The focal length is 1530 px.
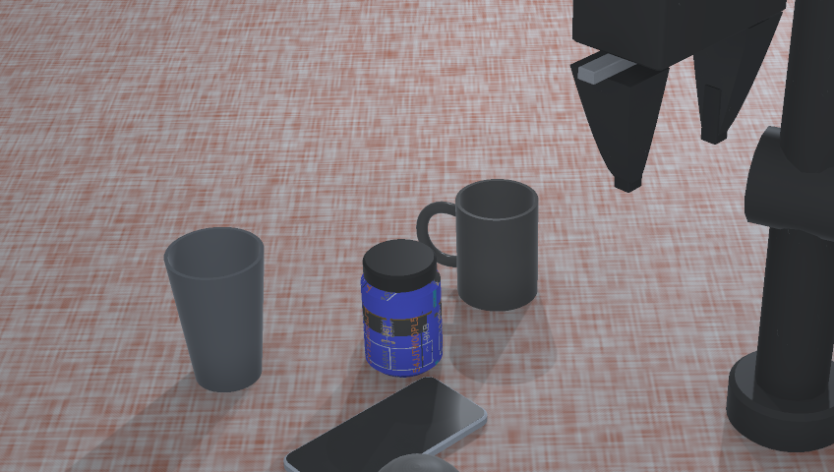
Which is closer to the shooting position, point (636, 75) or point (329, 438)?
point (636, 75)

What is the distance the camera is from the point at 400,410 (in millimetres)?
1133

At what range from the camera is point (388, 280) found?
3.715ft

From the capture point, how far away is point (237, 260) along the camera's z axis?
117.6cm

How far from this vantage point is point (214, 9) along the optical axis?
181.6cm

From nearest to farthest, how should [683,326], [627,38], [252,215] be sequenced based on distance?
1. [627,38]
2. [683,326]
3. [252,215]

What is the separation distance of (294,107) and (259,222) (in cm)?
23.2

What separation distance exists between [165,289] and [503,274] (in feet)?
0.953

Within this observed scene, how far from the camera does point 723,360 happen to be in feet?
3.893

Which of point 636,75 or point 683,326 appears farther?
point 683,326

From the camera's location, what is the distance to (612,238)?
1.345 m

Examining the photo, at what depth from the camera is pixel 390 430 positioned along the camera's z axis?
111.4 centimetres

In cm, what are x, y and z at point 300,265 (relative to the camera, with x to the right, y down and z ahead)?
(-10.1, 2.6, 132.4)

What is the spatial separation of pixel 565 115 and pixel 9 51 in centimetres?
64.4

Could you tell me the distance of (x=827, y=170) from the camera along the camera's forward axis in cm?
98.7

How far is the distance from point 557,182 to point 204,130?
0.370 meters

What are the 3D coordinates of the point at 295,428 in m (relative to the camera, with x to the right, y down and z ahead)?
(-0.090, 0.142, 1.133)
